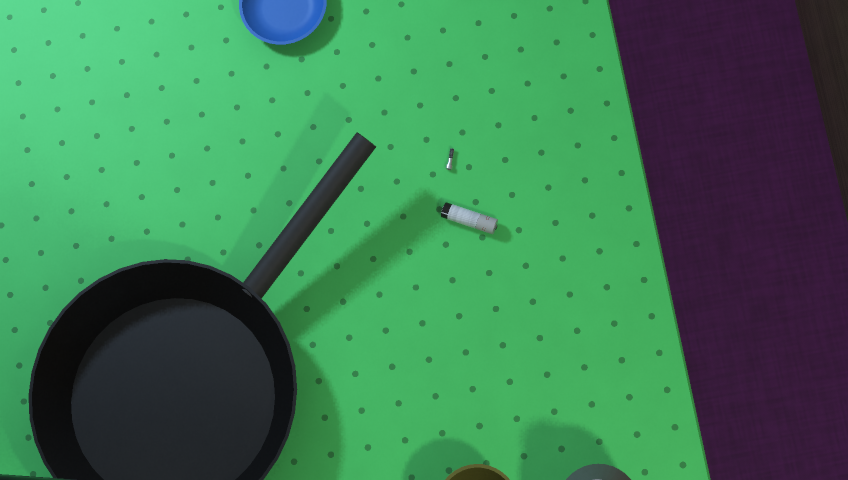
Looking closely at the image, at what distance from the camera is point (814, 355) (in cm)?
239.6

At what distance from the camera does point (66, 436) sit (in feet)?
5.839

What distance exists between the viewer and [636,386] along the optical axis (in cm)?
175.1

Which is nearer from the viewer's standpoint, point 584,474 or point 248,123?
point 584,474

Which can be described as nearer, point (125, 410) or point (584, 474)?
point (584, 474)

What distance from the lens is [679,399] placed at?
1744 millimetres

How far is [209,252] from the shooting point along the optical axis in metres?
1.820

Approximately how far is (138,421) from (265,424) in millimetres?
115

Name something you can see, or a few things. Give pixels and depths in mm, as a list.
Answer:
- battery (469, 218): 1787 mm

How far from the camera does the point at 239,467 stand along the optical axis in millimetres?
1767

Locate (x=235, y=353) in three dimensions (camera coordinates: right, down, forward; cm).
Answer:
(-16.9, 10.2, 179.1)

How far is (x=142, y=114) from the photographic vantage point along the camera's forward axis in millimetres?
1858

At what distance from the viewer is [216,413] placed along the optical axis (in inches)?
70.10

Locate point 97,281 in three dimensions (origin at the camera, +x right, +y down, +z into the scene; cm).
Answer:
(-29.1, 3.7, 177.8)

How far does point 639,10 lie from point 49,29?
89.4 cm

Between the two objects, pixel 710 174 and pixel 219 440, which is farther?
pixel 710 174

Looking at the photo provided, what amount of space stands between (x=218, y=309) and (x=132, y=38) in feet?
0.911

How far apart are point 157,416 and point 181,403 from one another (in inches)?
0.96
